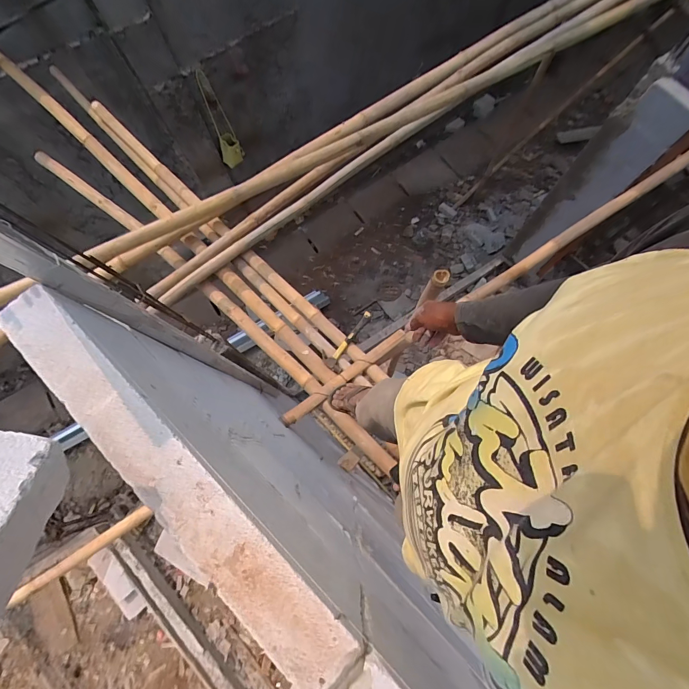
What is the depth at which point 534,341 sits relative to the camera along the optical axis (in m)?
0.245

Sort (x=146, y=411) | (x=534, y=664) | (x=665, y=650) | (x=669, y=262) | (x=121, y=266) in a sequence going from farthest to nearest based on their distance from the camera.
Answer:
(x=121, y=266) → (x=146, y=411) → (x=669, y=262) → (x=534, y=664) → (x=665, y=650)

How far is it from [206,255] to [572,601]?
1.595 m

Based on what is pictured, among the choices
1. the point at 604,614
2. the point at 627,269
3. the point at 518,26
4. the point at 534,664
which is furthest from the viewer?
the point at 518,26

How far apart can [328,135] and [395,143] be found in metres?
0.372

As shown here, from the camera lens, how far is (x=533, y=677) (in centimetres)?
17.7

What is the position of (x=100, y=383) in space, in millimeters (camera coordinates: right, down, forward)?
(-301, 48, 461)

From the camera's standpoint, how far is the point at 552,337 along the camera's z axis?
23.3 cm

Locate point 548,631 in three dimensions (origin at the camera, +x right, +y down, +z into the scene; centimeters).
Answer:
(9.5, 13.4, 17.5)

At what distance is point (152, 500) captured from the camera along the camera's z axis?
0.422m

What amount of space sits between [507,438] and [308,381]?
1.223 metres

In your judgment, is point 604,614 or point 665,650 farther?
point 604,614

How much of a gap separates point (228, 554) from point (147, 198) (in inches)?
68.42

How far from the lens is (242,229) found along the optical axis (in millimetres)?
1558

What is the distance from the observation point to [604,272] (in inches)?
9.62

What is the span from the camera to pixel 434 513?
1.069 ft

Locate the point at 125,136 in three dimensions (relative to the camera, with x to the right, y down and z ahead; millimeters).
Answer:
(-1046, -991, 1783)

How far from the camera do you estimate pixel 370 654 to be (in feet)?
1.281

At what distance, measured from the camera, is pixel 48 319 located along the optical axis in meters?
0.491

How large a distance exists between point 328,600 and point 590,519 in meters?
0.327

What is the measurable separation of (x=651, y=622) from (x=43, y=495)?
41.2 cm

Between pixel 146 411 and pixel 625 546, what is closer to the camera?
pixel 625 546

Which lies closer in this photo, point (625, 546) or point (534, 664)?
point (625, 546)
